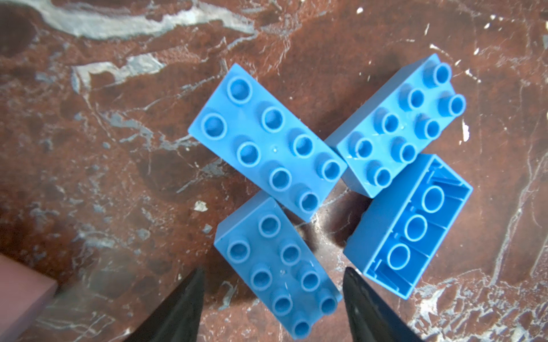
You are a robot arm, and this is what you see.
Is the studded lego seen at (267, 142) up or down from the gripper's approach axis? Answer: In the gripper frame, the vertical direction toward the studded lego seen at (267, 142) is up.
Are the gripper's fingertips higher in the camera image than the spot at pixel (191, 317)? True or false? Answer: True.
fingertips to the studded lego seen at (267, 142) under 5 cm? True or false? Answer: False.
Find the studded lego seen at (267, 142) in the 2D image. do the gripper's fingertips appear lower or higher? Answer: In the 2D image, the gripper's fingertips appear lower than the studded lego seen at (267, 142).
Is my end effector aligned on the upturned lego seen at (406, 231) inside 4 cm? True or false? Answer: False.
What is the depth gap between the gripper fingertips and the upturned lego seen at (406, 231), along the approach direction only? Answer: In the pointing direction, the distance still to close between the jaws and the upturned lego seen at (406, 231) is 1.0 cm.
